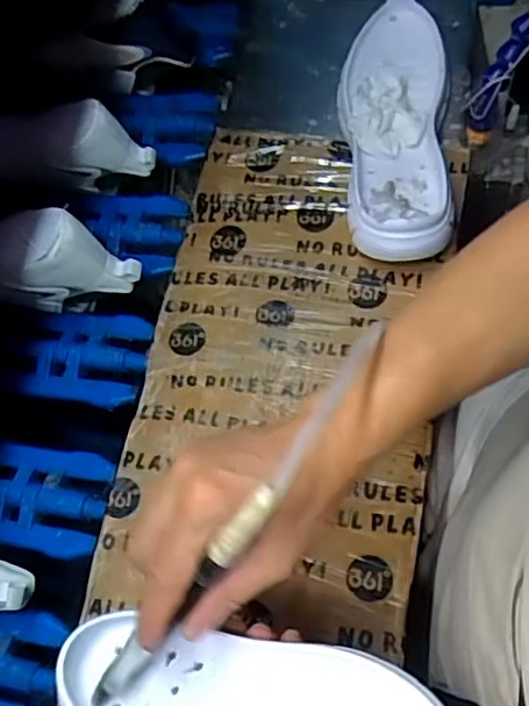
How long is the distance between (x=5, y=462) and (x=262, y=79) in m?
0.46

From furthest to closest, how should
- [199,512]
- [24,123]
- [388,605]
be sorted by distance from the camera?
1. [24,123]
2. [388,605]
3. [199,512]

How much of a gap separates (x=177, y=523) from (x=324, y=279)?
1.083 feet

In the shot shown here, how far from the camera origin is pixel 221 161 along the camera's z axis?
67.6 cm

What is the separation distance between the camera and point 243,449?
341 mm

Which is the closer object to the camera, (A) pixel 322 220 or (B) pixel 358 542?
(B) pixel 358 542

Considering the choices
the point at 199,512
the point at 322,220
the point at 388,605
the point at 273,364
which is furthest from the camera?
the point at 322,220

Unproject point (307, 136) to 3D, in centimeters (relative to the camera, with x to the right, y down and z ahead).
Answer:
(4.2, -21.2, 66.1)

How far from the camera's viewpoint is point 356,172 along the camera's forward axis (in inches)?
24.07

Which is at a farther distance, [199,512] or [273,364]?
[273,364]

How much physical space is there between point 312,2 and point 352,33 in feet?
0.21

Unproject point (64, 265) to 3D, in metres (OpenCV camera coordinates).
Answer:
(-0.174, -0.076, 0.582)

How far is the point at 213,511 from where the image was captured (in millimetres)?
310

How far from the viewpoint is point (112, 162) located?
66.7 cm

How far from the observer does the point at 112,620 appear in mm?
390

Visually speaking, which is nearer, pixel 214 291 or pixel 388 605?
pixel 388 605

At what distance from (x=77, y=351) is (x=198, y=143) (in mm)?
274

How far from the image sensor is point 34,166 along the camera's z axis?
683 millimetres

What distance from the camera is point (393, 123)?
612 mm

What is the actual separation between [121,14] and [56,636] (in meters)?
0.61

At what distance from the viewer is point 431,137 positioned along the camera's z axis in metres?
0.61

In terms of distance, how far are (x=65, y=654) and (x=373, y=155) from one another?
0.48 m

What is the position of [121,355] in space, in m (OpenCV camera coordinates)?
(-0.138, 0.003, 0.638)
